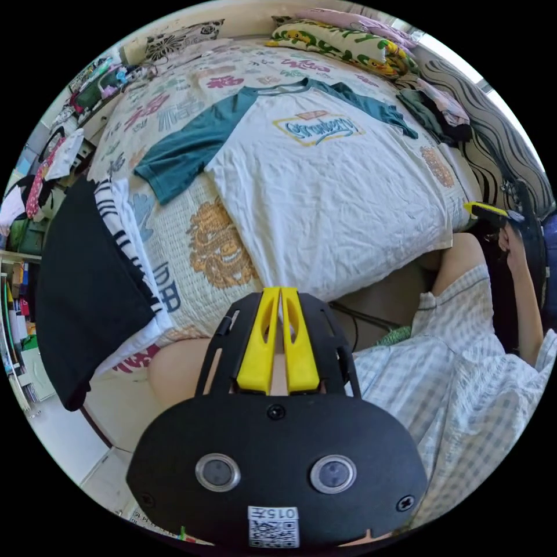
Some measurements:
Out of pixel column 396, row 289 and pixel column 160, row 243, the one further from the camera is pixel column 396, row 289.
Pixel column 360, row 239 has a depth from the camera of 29.7 centimeters.
Measured in 3D, the distance from pixel column 160, row 243 to pixel column 171, row 228 is 3.6 centimeters.
From where the picture was taken, pixel column 368, row 203 is about 29.4 centimeters away.
The picture puts pixel column 425, row 310 at a depth of 32.0 centimeters.
From where the picture was taken, pixel column 171, row 228 is about 26.5 centimeters away.
The camera is separated from pixel column 155, row 182 by 25.7 centimeters.
